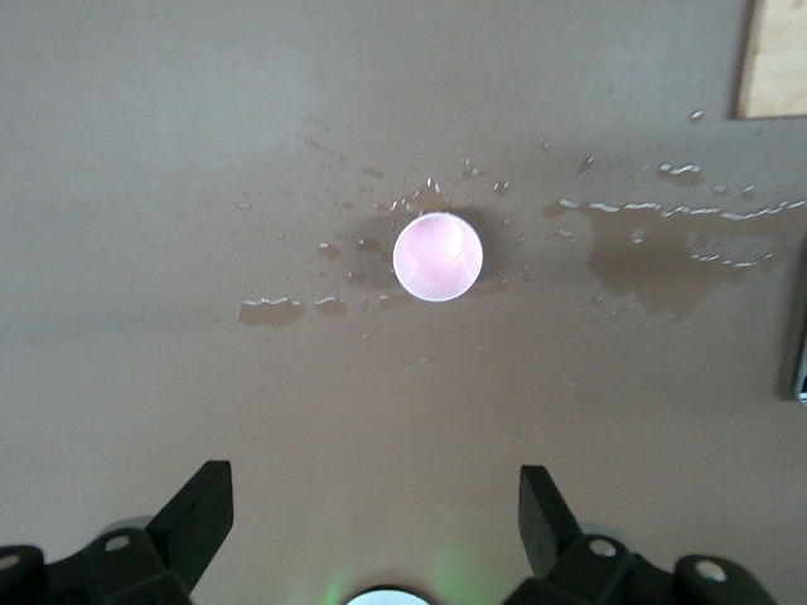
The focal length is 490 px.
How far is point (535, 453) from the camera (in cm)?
58.8
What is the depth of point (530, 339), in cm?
53.7
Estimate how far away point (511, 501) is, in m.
0.614
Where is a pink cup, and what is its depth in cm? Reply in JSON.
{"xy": [438, 255], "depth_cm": 43.4}
